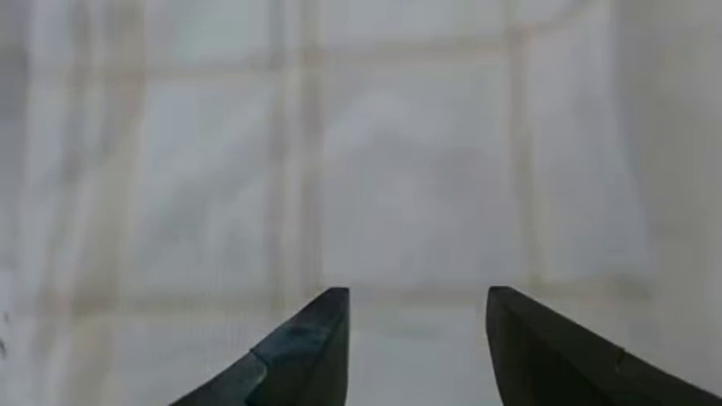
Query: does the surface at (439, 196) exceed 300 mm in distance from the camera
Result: no
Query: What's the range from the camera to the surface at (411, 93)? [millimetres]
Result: 173
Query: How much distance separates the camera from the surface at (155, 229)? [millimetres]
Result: 177
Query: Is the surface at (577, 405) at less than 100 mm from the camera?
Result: yes
